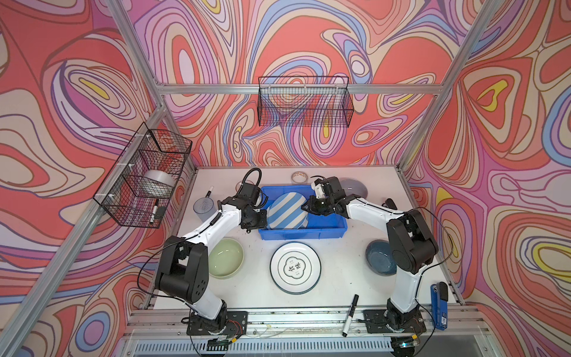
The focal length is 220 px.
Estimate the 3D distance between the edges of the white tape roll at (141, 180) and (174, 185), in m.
0.10
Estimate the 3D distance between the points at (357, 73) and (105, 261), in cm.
113.2
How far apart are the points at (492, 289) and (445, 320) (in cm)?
18.4
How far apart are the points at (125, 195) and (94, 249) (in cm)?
17.5
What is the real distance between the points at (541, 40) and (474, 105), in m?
0.23
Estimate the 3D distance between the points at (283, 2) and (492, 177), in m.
0.91
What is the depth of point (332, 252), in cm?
91.5
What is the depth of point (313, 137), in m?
1.16
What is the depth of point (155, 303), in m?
0.79
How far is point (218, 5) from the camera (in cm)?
73.9
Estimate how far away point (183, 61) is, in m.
0.86
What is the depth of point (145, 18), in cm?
74.7
